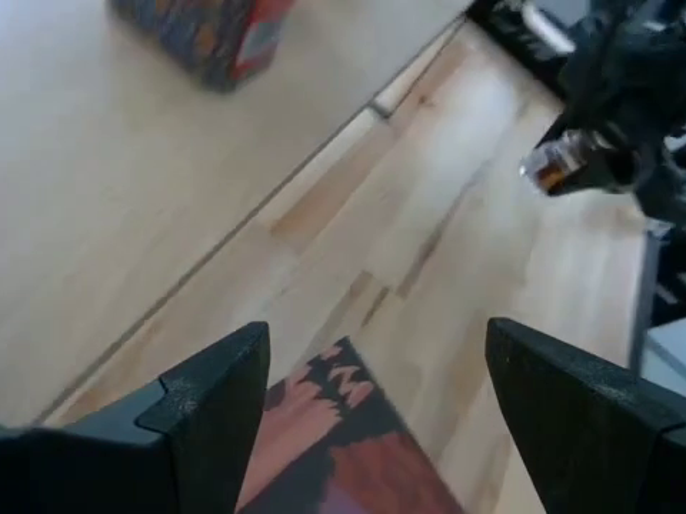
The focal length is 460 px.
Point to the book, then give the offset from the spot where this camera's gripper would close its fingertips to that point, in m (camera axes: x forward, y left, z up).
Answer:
(342, 443), offset (0.185, 0.008, -0.099)

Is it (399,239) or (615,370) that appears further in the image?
(399,239)

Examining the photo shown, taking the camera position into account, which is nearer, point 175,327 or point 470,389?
point 175,327

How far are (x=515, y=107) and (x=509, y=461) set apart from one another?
0.432 m

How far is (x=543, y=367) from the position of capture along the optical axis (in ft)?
0.268

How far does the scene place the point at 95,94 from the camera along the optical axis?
0.167 metres

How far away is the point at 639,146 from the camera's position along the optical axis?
0.333 meters

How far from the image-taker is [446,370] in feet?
1.198

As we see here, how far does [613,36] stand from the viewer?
0.310 meters

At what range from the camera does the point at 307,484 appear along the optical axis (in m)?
0.273

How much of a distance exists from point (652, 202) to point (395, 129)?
0.771 ft

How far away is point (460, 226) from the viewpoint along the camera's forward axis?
0.448m

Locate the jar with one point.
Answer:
[563,160]

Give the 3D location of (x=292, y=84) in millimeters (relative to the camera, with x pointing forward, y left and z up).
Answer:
(215, 24, 80)

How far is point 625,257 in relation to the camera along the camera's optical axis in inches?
21.95

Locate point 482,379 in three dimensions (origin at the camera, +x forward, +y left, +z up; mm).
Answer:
(376, -113, -99)

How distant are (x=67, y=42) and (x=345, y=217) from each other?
0.245 meters

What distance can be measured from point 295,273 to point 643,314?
0.415 meters

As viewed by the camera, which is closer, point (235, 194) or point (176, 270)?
point (176, 270)
